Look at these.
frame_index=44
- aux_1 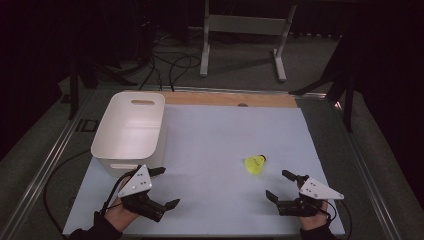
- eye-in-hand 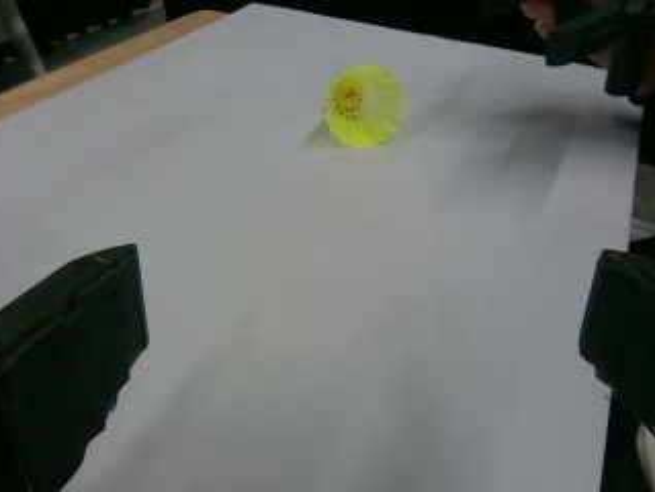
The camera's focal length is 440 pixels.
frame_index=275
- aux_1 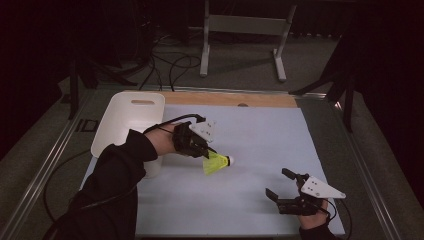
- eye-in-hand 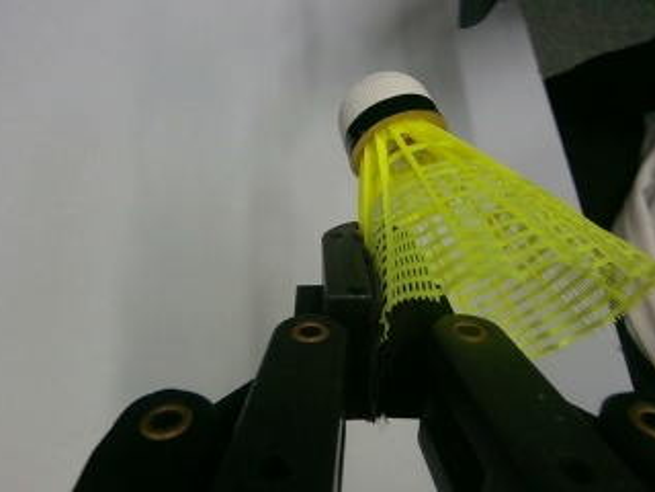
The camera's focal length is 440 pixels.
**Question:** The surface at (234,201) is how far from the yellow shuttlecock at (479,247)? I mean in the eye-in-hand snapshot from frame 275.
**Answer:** 24.5 centimeters

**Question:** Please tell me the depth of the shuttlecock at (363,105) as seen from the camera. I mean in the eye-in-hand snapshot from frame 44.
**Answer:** 35.6 centimeters

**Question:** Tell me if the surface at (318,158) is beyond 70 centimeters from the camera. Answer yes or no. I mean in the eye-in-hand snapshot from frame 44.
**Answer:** no

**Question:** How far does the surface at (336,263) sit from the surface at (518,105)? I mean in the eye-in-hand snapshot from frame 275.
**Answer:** 29.0 centimeters

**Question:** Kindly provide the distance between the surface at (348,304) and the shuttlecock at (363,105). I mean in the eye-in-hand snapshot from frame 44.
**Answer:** 18.2 centimeters

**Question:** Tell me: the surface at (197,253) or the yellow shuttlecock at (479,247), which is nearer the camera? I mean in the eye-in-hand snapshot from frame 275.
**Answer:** the yellow shuttlecock at (479,247)

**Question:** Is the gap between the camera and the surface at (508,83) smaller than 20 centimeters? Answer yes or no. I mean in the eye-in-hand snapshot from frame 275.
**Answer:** no

